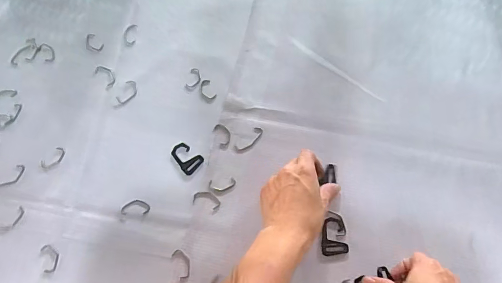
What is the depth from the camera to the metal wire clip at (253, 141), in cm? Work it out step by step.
Edges: (236, 151), (262, 129)
True size parallel to the image plane ≈ 4.5 cm
Size in pixels = √((262 - 236)² + (151 - 129)²) = 34 px
Focal length ≈ 360 px
Depth = focal length × true size / size in pixels = 360 × 4.5 / 34 = 47.6 cm
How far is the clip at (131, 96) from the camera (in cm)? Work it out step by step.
Edges: (133, 80), (116, 106)
True size parallel to the image plane ≈ 4.2 cm
Size in pixels = √((133 - 116)² + (106 - 80)²) = 31 px
Depth = focal length × true size / size in pixels = 360 × 4.2 / 31 = 48.8 cm
